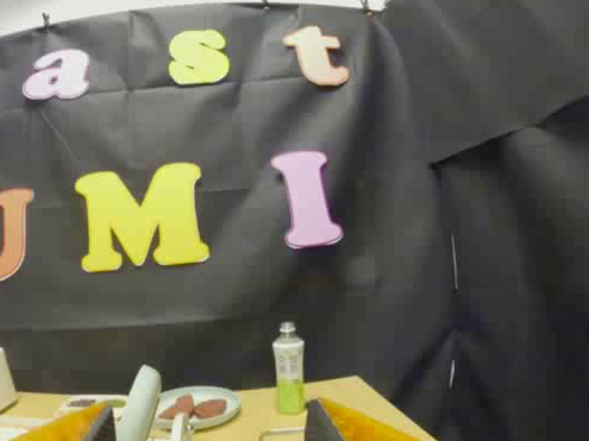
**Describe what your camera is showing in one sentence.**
A light-coloured table holds a plate with brownish-red pieces on it and a clear bottle with green contents, in front of a black sheet decorated with large colourful letters.

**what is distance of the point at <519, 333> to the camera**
31.5 inches

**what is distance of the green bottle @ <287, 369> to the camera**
28.0 inches

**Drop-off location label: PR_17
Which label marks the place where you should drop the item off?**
The item should be dropped off at the location labelled PR_17.

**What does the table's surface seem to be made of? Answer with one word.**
Wood

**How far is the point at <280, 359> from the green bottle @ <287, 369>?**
1.1 inches

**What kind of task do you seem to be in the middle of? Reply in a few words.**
Handling items on a table

